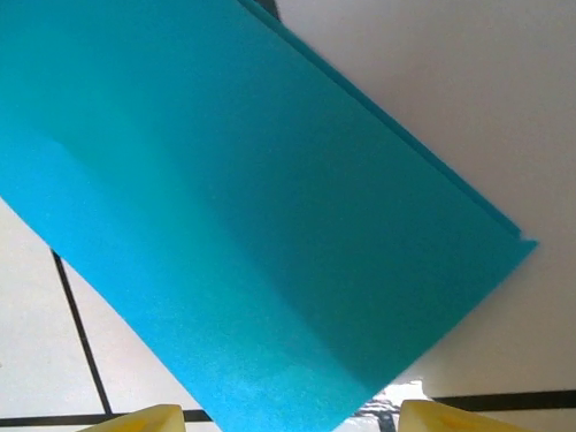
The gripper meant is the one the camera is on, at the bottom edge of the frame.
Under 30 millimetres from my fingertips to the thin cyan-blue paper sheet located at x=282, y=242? nope
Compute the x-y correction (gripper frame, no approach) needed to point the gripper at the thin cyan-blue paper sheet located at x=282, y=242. left: 2 millimetres; up: 26 millimetres
